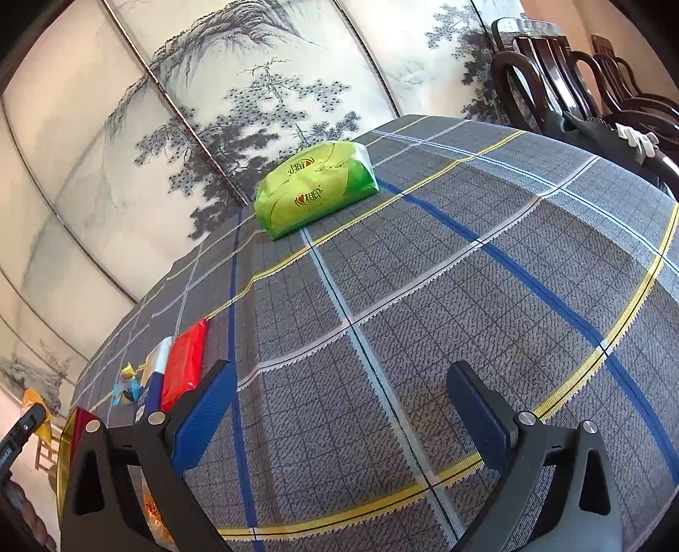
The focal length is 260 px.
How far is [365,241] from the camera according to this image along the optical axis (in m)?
0.216

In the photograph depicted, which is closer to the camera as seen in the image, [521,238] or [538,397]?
[538,397]

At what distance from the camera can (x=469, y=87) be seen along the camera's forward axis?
59.6cm

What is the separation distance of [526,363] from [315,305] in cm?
14.4

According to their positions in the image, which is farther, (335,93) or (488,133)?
(335,93)

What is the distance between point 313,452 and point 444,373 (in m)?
0.079

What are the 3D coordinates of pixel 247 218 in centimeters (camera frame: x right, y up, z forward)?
(-16.2, 11.9, 42.4)

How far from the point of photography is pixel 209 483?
12.3 cm

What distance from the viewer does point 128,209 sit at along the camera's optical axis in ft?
1.633

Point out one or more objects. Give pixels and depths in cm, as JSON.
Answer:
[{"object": "green tissue pack", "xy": [316, 187], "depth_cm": 25.6}, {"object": "red packet", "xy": [185, 365], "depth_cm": 20.2}]

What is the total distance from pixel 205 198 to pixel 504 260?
0.647 meters

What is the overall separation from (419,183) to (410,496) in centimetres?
25.6

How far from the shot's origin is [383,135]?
408 mm

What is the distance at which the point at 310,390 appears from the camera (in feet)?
0.475

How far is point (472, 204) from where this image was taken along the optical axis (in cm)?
18.5

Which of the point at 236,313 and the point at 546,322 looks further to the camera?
the point at 236,313

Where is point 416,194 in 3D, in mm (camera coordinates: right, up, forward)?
(71, 88, 229)

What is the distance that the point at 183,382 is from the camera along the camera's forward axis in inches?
7.35
